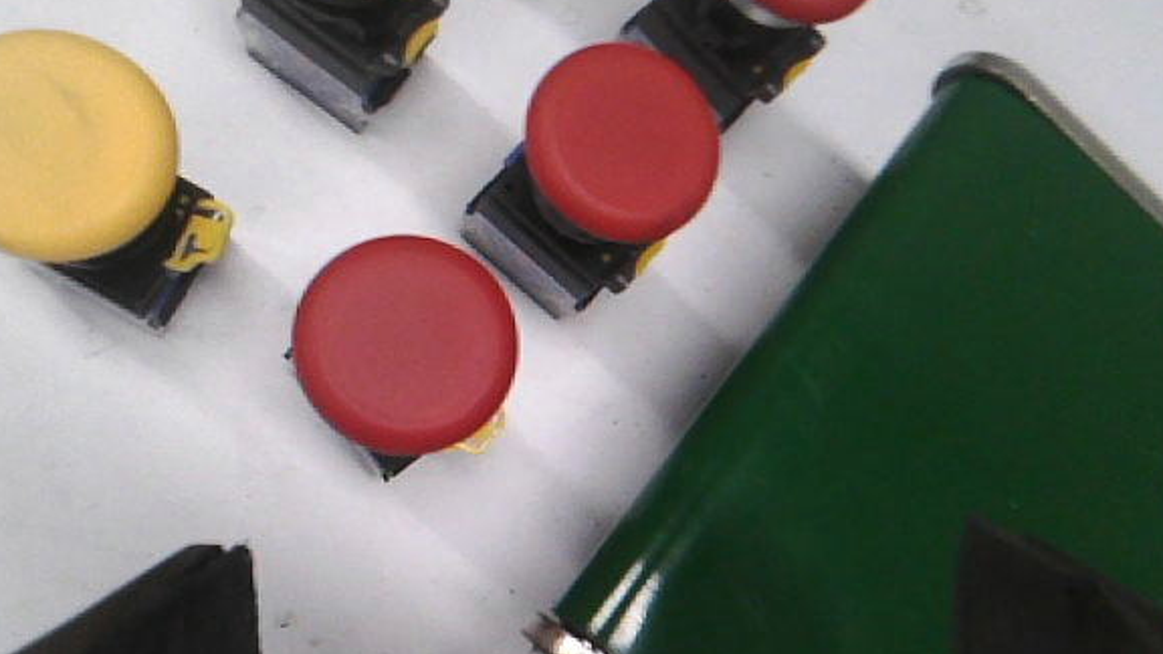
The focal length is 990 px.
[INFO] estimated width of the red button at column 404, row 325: 3.7 cm
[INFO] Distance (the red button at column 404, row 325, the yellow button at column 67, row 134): 6.1 cm
